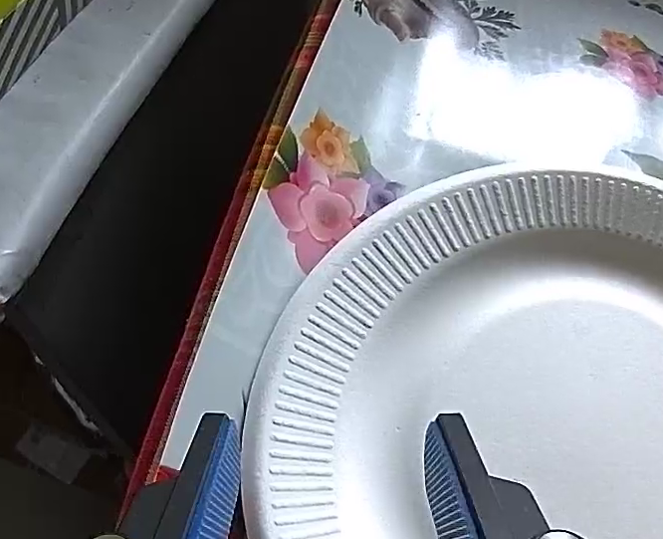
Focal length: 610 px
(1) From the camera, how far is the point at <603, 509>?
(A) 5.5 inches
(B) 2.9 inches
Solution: (A)
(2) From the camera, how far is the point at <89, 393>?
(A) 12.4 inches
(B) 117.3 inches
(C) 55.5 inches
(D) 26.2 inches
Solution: (A)
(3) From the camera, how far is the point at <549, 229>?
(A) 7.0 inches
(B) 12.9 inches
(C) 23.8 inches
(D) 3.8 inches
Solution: (A)
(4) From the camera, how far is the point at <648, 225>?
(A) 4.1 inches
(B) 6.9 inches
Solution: (B)
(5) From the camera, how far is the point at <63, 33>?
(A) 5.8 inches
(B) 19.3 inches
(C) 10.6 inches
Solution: (C)
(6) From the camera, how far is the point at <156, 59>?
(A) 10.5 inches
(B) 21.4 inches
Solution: (A)
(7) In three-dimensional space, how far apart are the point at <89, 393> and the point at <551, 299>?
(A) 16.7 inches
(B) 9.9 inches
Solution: (B)
